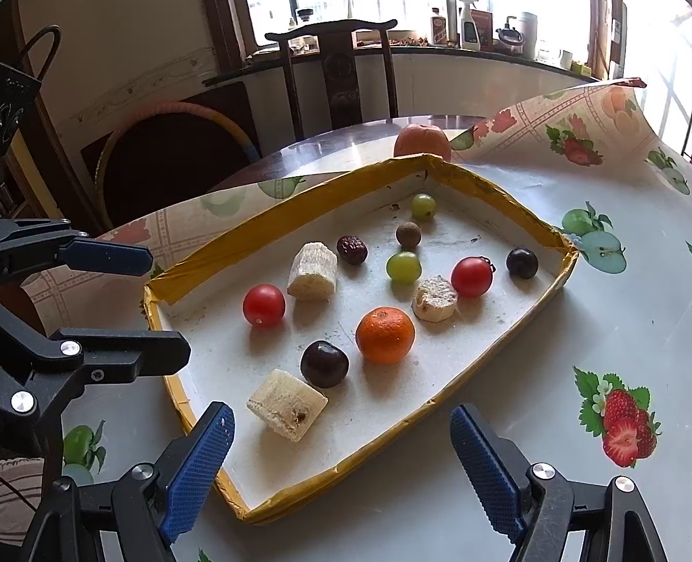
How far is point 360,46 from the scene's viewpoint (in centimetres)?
101.5

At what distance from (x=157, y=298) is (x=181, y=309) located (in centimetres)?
2.7

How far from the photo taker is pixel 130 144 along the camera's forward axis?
3.313 ft

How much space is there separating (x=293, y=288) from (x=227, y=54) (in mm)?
1162

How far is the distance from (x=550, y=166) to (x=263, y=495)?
464 mm

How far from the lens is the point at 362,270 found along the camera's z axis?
261mm

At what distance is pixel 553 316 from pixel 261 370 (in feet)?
0.731

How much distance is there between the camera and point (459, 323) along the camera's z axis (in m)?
0.215

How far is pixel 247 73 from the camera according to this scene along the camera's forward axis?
968 millimetres

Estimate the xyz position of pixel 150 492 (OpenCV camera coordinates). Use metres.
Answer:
(-0.051, 0.053, 0.057)

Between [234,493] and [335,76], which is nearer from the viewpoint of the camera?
[234,493]

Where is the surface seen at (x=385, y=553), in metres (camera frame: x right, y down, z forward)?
(0.021, 0.135, 0.116)

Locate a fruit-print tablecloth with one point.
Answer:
[618,326]

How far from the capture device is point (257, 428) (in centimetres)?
17.1

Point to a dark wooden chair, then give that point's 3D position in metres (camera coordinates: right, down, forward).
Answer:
(332, 66), at (-0.043, -0.779, 0.967)

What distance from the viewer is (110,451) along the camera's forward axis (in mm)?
172

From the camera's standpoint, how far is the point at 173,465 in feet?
0.224

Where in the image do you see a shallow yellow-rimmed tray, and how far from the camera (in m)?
[280,222], 0.266 m

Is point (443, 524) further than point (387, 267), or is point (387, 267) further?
point (387, 267)

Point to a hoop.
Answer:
(166, 118)

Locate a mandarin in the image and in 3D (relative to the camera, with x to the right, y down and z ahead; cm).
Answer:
[385, 335], at (2.3, 3.1, 18.0)

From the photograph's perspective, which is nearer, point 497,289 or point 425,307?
point 425,307
